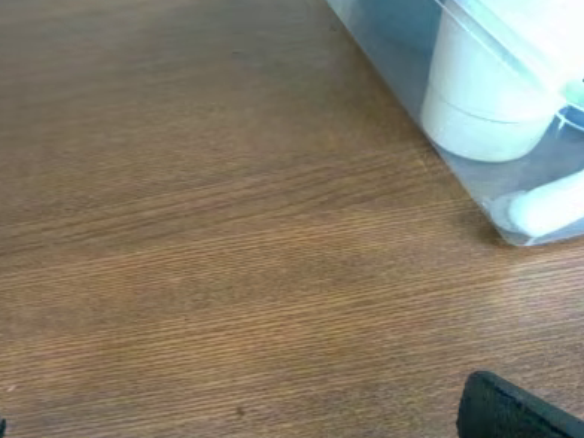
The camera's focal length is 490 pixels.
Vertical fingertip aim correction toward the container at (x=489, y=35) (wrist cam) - Up.
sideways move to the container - Right by 11 cm.
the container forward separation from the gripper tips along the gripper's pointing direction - 15 cm.
